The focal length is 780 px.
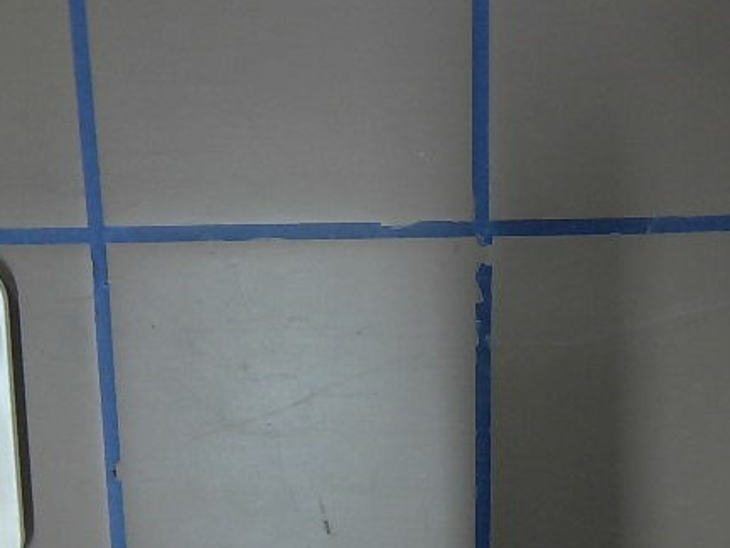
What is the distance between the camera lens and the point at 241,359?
50.4 centimetres

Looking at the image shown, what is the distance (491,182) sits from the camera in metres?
0.480

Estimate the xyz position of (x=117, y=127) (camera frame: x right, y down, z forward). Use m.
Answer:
(-0.151, -0.089, 0.492)

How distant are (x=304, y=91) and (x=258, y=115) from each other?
0.031 metres

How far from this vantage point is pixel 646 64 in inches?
18.35

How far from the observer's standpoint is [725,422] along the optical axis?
48.6cm

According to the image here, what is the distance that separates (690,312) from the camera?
480 mm

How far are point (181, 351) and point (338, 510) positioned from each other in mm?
145

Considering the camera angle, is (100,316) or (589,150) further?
(100,316)

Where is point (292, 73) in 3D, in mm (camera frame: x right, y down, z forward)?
(-43, -120, 481)

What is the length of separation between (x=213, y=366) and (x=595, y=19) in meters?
0.318

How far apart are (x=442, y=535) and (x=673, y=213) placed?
25.4 cm

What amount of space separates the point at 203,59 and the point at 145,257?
0.413 ft

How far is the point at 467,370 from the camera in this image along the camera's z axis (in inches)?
19.45

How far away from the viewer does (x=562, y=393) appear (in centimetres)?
49.2

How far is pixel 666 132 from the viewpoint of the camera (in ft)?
1.541

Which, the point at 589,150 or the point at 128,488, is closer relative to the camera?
the point at 589,150

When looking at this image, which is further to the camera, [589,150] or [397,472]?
[397,472]

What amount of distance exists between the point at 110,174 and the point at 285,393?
0.174 metres

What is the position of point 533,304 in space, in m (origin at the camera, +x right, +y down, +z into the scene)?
(0.106, 0.019, 0.486)

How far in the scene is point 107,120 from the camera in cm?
49.2
